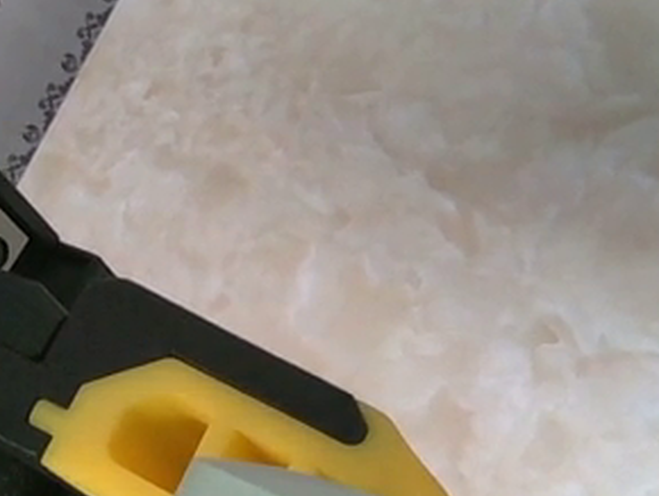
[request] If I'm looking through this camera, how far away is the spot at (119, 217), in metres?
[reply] 0.533 m
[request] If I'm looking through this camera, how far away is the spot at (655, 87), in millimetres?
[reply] 408 mm
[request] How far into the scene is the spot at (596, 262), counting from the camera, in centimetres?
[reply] 38.9 cm
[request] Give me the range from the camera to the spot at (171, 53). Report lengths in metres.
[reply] 0.563 m
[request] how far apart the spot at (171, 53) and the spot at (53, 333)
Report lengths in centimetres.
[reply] 47.4 cm
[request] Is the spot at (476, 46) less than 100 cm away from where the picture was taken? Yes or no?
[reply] yes
